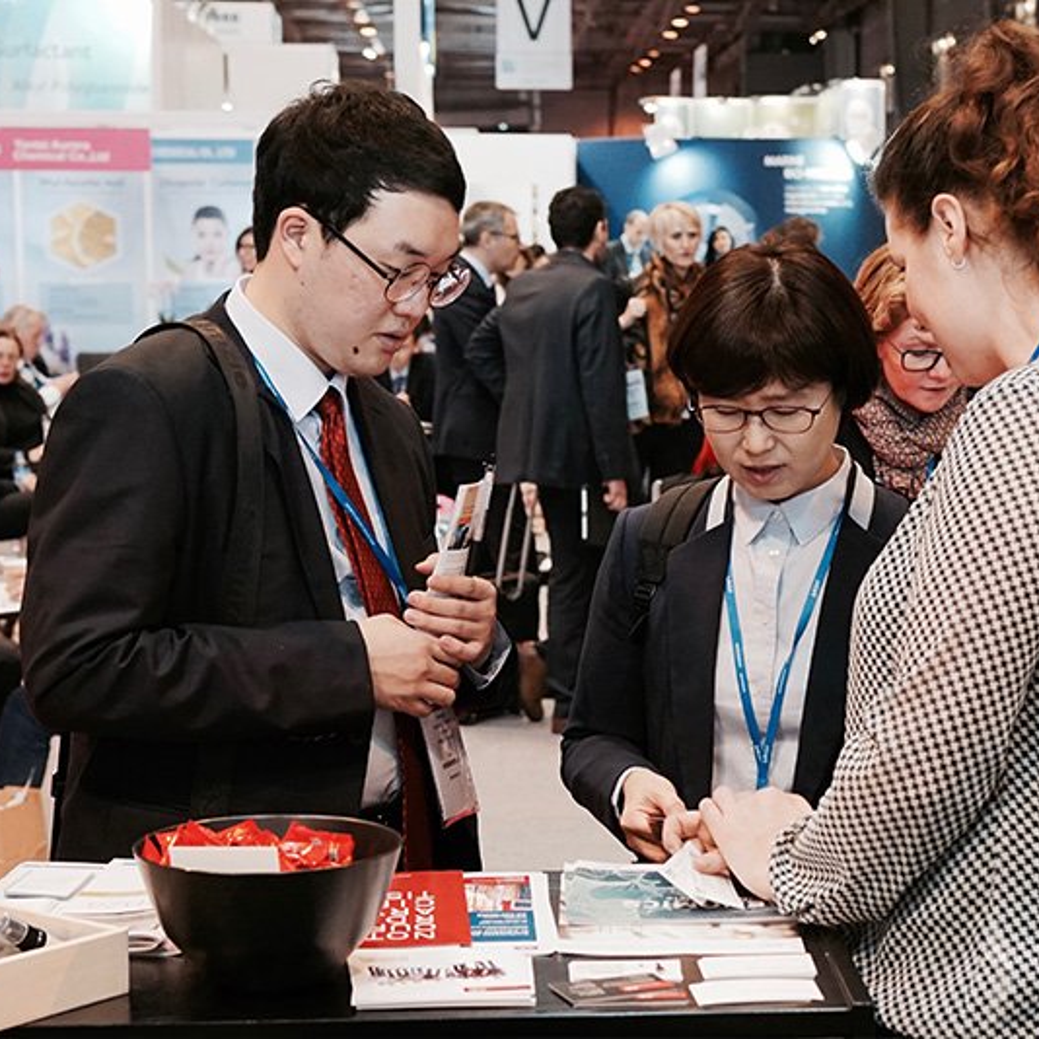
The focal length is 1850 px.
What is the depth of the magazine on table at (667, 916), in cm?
160.1
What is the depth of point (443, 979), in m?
1.46
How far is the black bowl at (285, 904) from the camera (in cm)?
139.1
